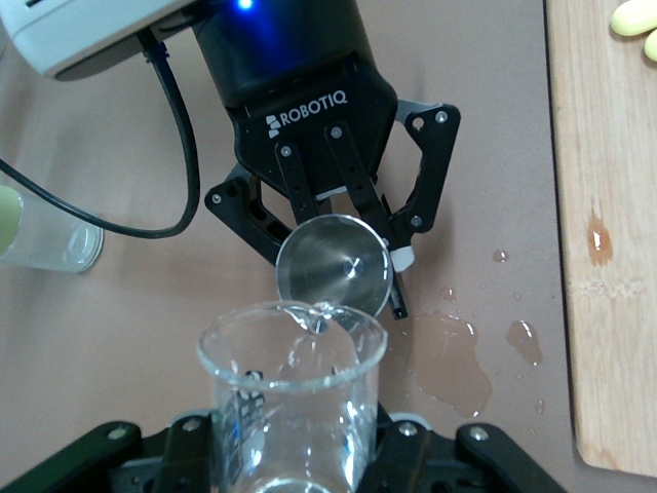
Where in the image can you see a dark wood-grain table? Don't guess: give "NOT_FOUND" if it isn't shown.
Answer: NOT_FOUND
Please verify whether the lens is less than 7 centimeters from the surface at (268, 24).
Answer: nope
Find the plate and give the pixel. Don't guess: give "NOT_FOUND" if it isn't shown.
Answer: NOT_FOUND
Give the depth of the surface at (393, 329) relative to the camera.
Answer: 28.2 centimeters.
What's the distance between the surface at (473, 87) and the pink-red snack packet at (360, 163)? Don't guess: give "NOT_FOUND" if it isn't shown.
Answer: NOT_FOUND
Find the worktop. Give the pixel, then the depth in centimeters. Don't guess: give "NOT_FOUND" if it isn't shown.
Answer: (453, 361), 26.1 centimeters
